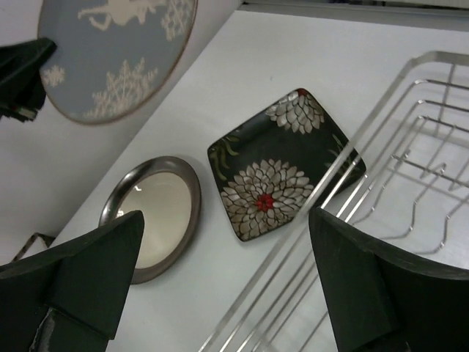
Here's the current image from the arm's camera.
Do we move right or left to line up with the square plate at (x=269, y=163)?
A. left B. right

B.

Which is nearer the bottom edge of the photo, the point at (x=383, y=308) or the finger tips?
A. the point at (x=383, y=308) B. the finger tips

A.

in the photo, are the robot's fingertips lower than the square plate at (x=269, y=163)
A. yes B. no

A.

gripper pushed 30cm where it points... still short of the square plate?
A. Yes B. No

B.

